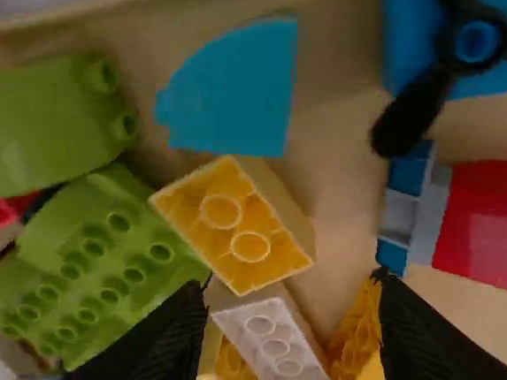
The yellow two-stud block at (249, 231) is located 27 mm from the end effector's fingertips.
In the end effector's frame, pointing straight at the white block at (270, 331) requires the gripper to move down.
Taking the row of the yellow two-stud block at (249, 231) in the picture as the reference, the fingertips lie below it.
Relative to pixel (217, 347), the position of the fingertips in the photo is higher.
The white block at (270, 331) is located 66 mm from the end effector's fingertips.
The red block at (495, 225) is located 65 mm from the end effector's fingertips.
